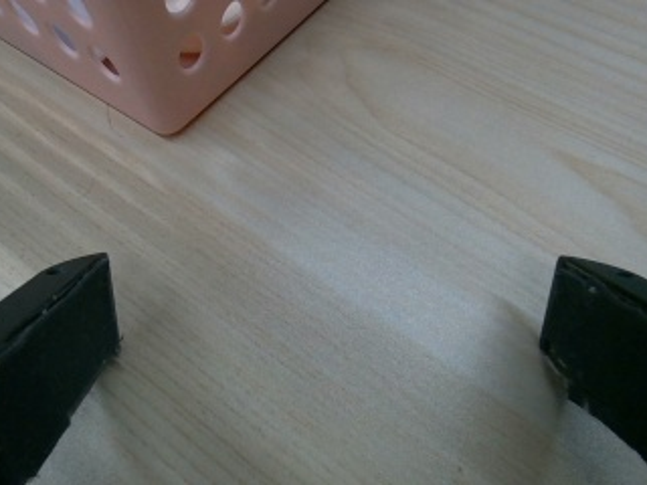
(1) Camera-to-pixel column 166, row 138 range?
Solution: 127mm
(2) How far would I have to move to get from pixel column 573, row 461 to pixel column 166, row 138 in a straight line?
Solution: 128mm
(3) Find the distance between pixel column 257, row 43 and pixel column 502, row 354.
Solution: 112mm
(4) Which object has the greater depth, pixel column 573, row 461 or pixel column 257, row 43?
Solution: pixel column 257, row 43
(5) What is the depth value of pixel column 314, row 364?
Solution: 99mm
